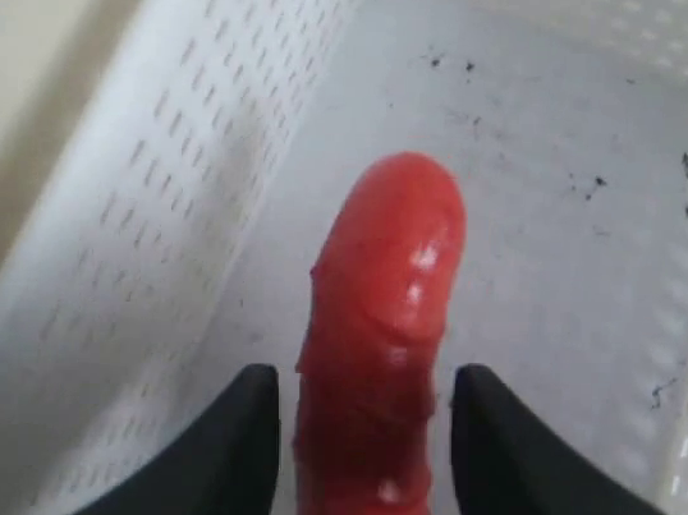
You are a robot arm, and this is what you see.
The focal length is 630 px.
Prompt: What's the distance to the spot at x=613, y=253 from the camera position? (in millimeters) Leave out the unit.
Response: 177

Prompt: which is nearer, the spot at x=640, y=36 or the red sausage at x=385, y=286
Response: red sausage at x=385, y=286

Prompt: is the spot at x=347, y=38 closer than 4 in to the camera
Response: no

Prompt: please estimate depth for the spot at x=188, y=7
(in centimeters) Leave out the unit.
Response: 10.6

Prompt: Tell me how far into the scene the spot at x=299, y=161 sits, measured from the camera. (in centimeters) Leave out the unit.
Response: 18.4

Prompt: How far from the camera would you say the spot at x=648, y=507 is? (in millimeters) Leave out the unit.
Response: 73

